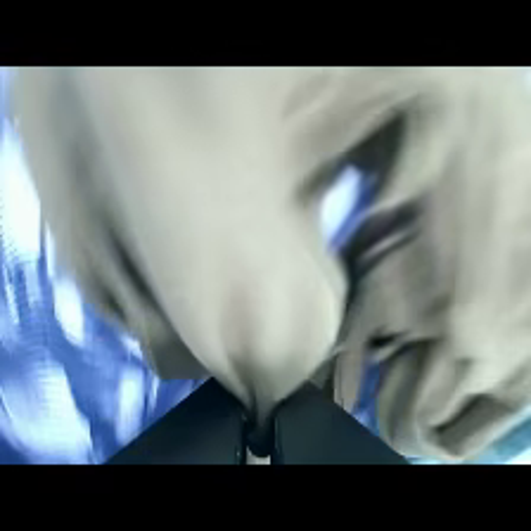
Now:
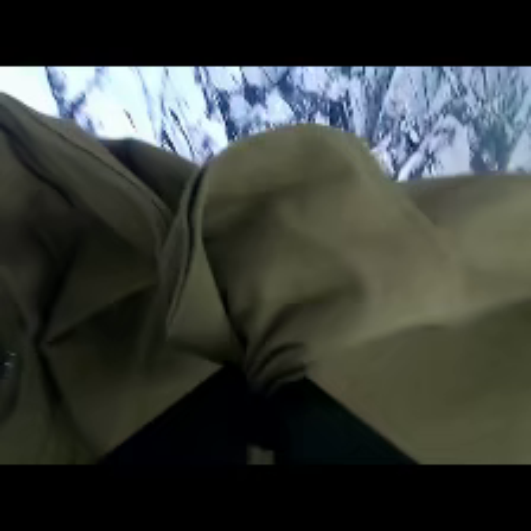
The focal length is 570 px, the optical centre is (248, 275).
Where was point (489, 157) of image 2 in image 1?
out of view
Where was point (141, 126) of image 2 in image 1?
out of view
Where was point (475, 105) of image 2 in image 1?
out of view
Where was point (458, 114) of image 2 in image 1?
out of view
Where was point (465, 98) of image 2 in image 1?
out of view
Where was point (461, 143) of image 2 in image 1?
out of view
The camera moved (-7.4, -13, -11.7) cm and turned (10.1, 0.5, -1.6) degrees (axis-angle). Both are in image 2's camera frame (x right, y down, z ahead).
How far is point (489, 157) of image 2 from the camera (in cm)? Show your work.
Same point in image 1: out of view, so can't triangulate
Estimated depth: about 46.0 cm
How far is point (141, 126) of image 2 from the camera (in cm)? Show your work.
Same point in image 1: out of view, so can't triangulate
Estimated depth: about 28.8 cm
